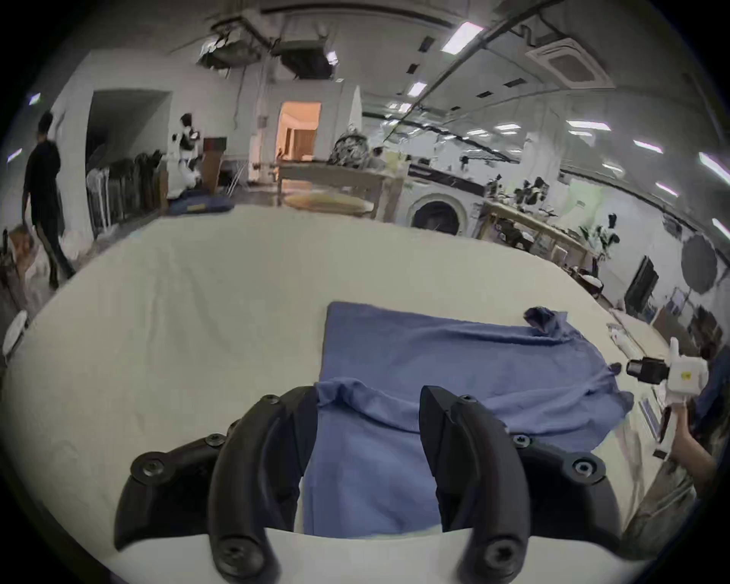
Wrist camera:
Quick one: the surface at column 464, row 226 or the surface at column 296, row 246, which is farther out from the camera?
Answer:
The surface at column 464, row 226.
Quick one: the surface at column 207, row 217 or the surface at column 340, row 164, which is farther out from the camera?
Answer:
The surface at column 340, row 164.
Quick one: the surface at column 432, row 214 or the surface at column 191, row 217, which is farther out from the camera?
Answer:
The surface at column 432, row 214.
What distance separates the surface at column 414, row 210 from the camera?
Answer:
1.35 m.
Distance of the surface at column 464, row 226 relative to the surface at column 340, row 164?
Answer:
0.99 m.
